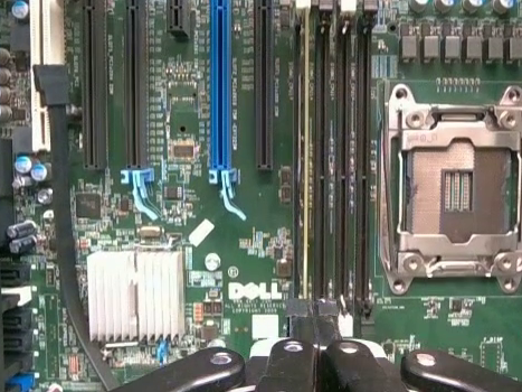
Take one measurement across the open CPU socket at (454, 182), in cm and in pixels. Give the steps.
True size ≈ 8.3 cm
Opposite edges: (454, 105), (456, 275)
Size in the image = √((456 − 454)² + (275 − 105)²) = 170 px
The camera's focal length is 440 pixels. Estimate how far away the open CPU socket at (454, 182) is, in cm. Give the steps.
Depth = focal length × true size / size in the image = 440 × 8.3 / 170 = 21.5 cm
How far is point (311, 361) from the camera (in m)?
0.103
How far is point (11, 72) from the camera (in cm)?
21.5
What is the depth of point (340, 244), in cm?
21.8
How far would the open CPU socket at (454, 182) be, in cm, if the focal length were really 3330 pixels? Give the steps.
Depth = focal length × true size / size in the image = 3330 × 8.3 / 170 = 162.6 cm
